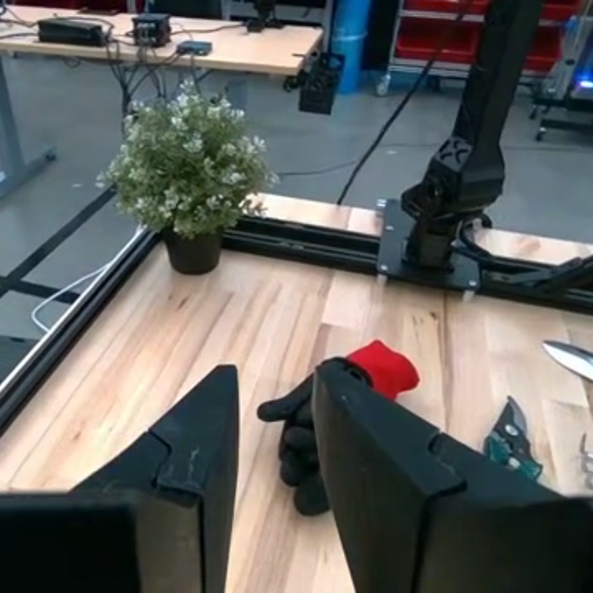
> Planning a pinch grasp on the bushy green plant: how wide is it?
I'd put it at 0.160 m.
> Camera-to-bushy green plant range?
Roughly 0.577 m from the viewpoint.
